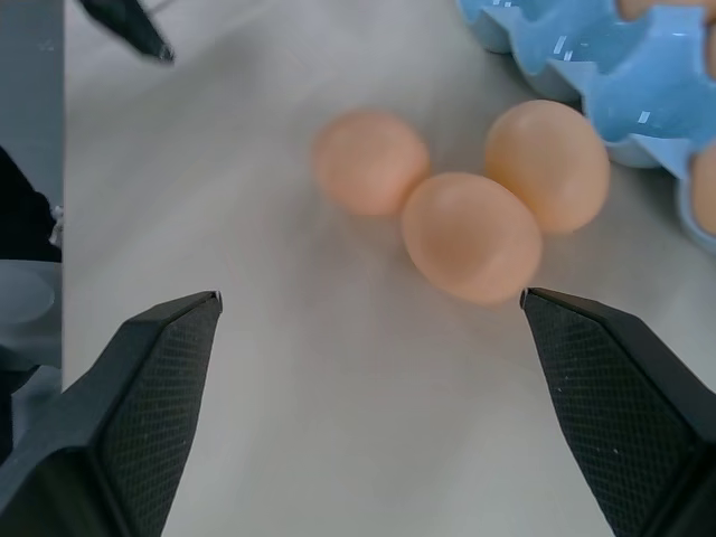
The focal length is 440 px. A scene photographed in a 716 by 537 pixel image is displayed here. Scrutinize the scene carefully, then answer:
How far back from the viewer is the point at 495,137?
16.1 centimetres

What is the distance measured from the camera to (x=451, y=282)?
14.9 centimetres

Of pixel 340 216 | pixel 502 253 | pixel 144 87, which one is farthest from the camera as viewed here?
pixel 144 87

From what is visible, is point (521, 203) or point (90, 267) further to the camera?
point (90, 267)

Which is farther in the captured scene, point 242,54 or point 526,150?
point 242,54

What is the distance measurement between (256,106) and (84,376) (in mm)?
194

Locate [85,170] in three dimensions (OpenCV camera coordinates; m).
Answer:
(-0.137, -0.050, 0.225)

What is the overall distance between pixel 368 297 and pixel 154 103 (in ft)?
0.565

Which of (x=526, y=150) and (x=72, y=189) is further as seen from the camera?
(x=72, y=189)

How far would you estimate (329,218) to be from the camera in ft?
0.615

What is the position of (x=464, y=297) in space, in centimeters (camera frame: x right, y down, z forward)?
(3.8, 1.0, 15.0)

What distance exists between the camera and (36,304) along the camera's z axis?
1.029 feet

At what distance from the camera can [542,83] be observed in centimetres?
18.3

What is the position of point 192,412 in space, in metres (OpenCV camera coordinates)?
(-0.030, 0.027, 0.083)

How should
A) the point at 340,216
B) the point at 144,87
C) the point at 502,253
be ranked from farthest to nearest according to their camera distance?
the point at 144,87 > the point at 340,216 > the point at 502,253

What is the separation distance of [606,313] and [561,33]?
7.02 inches

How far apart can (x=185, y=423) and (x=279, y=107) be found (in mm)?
185

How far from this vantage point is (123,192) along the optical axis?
214 mm

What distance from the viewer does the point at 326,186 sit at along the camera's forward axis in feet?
0.567

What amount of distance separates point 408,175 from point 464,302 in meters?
0.052

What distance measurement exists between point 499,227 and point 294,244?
0.083 meters

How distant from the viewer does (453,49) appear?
0.234m

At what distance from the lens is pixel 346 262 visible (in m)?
0.176
